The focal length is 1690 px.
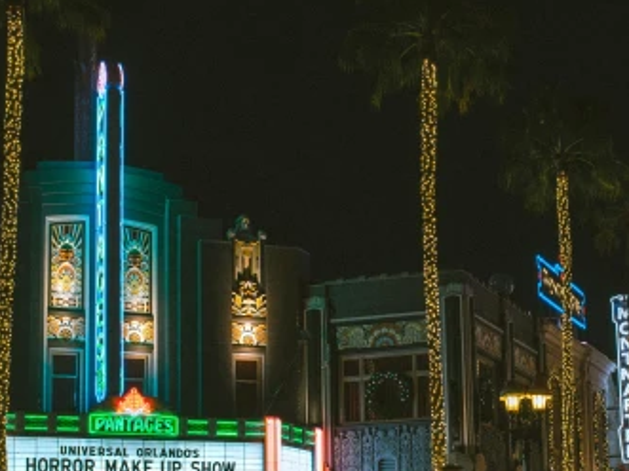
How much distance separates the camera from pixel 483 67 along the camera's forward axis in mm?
39529

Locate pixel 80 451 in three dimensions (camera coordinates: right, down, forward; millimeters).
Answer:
(-6560, 6067, 47891)

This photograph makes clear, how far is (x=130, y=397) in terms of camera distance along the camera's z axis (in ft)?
157

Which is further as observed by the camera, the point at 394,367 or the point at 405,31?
the point at 394,367

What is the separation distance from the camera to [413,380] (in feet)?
176

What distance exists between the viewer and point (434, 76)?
38591mm

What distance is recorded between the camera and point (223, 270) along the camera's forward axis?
175ft

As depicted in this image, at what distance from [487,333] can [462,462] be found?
19.5 feet

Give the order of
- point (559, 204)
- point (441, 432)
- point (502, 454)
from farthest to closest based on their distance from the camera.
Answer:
point (502, 454) → point (559, 204) → point (441, 432)

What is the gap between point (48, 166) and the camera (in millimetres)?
51306

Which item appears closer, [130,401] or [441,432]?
[441,432]

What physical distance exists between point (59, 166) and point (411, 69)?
1520 centimetres

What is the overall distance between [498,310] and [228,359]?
34.4 feet

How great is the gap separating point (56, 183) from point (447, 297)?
1267cm

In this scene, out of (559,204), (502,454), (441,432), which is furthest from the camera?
(502,454)

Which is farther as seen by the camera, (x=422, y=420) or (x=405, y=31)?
(x=422, y=420)

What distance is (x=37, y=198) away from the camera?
5102cm

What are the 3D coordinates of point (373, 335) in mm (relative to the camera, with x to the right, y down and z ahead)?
(1888, 3200, 54310)

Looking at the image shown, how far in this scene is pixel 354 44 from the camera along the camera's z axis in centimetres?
3954

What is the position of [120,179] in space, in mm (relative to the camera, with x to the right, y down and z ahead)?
(-5708, -1641, 50727)

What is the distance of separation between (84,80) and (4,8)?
18094 millimetres

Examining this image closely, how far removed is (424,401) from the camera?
5387 cm

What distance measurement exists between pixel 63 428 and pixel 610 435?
34.3 m
